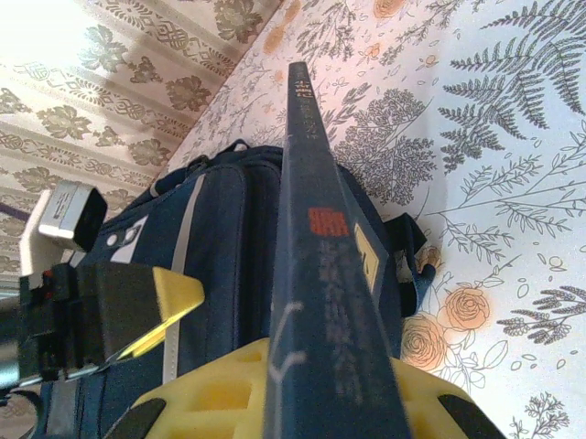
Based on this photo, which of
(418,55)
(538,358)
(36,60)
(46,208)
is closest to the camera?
(538,358)

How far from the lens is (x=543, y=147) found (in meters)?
0.214

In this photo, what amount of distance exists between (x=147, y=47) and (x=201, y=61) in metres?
0.077

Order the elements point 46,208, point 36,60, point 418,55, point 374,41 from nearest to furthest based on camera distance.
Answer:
point 46,208 → point 418,55 → point 374,41 → point 36,60

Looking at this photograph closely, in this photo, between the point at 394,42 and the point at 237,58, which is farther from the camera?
the point at 237,58

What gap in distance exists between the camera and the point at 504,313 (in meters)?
0.210

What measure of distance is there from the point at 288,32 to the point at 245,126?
0.420 feet

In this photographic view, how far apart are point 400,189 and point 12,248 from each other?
0.816m

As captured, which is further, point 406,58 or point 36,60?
point 36,60

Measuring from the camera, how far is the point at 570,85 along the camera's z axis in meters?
0.211

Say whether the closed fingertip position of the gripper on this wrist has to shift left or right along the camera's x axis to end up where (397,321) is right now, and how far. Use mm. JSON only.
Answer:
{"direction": "right", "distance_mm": 66}

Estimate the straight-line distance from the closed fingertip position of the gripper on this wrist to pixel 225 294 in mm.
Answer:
161

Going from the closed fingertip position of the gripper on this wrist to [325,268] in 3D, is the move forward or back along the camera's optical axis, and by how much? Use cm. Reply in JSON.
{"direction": "back", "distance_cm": 3.5}

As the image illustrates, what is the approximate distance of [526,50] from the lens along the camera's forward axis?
23.4 centimetres

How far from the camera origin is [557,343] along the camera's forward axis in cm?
18.9

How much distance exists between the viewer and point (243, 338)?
0.227 metres

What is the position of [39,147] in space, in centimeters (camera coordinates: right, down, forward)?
(-41.8, -11.7, 57.7)

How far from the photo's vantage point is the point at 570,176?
0.661 ft

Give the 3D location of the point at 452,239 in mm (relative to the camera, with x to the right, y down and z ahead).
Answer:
(107, 14, 242)

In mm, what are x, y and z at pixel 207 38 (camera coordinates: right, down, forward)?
(-129, -263, 517)

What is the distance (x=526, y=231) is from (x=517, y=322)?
0.175ft

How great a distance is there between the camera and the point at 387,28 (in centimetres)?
32.7

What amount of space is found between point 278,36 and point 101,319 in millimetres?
398

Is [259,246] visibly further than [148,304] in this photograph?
Yes

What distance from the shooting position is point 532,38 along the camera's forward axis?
0.764 feet

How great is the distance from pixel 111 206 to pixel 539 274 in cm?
73.2

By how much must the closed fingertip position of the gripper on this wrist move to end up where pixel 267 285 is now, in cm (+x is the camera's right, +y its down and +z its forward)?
(-2.0, 1.0, 15.3)
